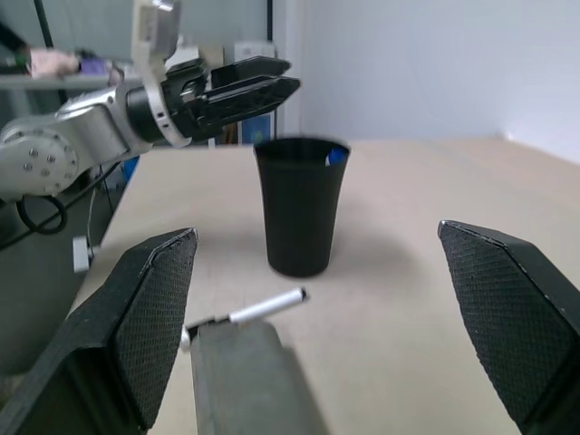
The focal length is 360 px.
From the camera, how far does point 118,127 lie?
0.31 m

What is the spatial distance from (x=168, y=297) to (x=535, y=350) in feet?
0.24

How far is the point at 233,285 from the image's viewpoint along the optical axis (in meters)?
0.33

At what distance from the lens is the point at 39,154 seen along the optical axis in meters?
0.28

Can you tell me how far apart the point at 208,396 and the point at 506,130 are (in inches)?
34.77

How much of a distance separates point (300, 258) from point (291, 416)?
0.15m

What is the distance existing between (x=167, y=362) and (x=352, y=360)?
0.675 ft

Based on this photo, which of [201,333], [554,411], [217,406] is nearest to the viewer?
[554,411]

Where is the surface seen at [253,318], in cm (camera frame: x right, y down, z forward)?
(-2.6, 8.1, 28.5)

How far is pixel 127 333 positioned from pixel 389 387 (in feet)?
0.72

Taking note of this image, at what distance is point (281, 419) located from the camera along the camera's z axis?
0.601 feet

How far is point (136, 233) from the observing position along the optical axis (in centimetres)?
40.7

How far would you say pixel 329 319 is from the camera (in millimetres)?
291

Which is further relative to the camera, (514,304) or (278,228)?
(278,228)

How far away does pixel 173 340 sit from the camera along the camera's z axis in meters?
0.08

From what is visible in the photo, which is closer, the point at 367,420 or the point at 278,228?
the point at 367,420

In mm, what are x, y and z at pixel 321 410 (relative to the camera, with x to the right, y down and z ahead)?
(22, 120, 221)

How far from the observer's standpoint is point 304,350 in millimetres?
262

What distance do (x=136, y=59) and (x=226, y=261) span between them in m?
0.20

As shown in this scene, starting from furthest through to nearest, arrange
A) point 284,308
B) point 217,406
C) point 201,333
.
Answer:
point 284,308 → point 201,333 → point 217,406

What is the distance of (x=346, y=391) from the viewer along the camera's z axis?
0.23 meters

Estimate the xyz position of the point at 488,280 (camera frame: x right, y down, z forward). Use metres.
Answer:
(0.044, 0.014, 0.078)

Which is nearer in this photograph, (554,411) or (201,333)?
(554,411)
